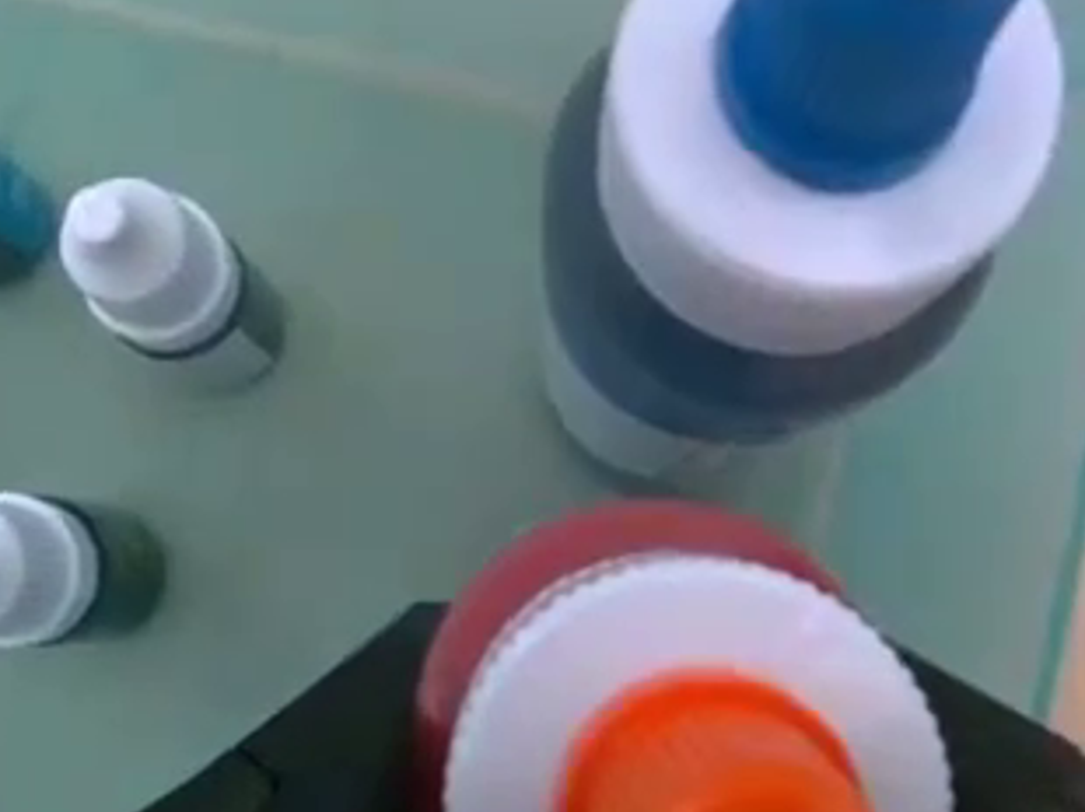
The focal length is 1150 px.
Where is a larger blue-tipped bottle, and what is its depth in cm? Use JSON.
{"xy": [824, 141], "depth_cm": 6.4}
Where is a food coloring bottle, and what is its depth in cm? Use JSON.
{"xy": [687, 761], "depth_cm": 5.9}
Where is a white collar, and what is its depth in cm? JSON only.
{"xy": [509, 649], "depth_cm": 7.0}
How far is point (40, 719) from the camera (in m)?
0.162
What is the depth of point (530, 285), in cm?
16.7
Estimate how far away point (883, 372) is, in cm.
8.6
